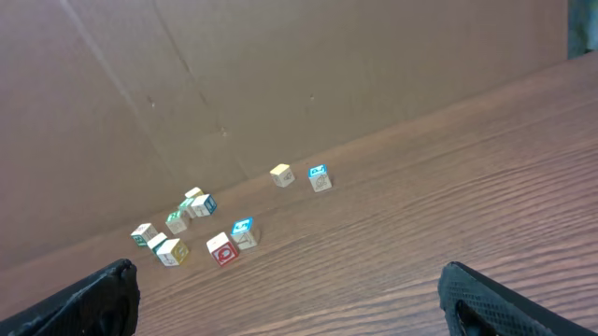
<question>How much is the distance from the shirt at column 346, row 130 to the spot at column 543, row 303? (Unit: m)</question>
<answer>not found</answer>
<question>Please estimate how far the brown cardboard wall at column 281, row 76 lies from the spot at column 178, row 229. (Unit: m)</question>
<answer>approx. 0.342 metres</answer>
